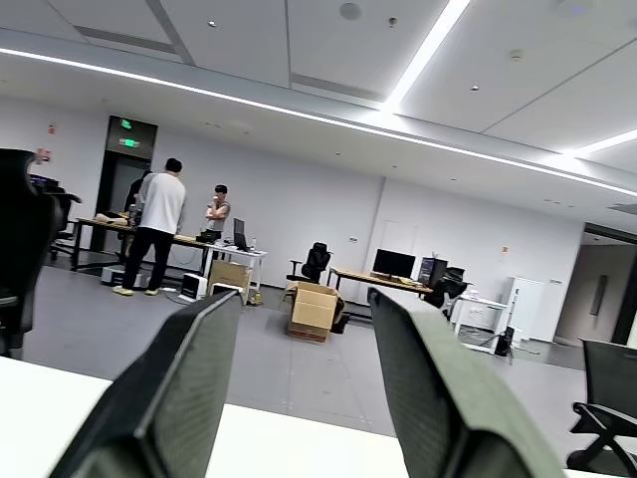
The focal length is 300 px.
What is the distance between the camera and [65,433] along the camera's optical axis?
32.1 centimetres

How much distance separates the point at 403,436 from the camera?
0.236 ft

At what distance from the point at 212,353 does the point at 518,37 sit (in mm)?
2758

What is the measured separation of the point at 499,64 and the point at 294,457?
286.6 cm

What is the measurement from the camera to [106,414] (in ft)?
0.170

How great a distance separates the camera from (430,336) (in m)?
0.067

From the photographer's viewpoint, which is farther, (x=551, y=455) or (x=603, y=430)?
(x=603, y=430)

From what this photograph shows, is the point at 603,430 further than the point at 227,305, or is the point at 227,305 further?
the point at 603,430

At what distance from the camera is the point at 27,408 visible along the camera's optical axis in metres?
0.340

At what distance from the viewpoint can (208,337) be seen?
73 millimetres

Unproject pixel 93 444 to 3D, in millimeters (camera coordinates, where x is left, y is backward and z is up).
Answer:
(35, -48, -29)

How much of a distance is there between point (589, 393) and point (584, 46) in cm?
214.2

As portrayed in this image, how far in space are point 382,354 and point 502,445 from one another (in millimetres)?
40

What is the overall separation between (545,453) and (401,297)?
44 millimetres

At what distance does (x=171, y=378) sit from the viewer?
5.8 cm

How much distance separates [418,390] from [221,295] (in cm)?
5.9

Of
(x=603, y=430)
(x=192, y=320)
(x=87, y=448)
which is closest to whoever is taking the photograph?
(x=87, y=448)

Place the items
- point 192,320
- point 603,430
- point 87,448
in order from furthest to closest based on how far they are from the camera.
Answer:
point 603,430
point 192,320
point 87,448

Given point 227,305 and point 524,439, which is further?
point 227,305

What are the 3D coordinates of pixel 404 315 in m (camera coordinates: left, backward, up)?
(-0.022, -0.073, -0.013)

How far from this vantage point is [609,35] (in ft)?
5.716

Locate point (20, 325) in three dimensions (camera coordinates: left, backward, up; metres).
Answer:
(0.873, -0.886, -0.182)

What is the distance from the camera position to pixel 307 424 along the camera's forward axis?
416mm
